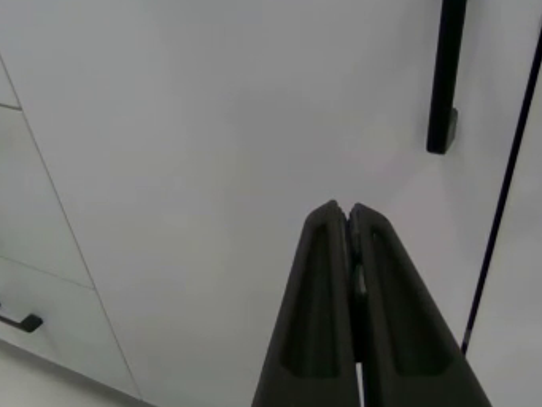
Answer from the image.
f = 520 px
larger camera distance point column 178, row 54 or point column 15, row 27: point column 15, row 27
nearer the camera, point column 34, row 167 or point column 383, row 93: point column 383, row 93
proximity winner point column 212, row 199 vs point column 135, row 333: point column 212, row 199
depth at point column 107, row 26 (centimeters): 36
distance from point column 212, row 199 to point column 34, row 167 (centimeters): 20
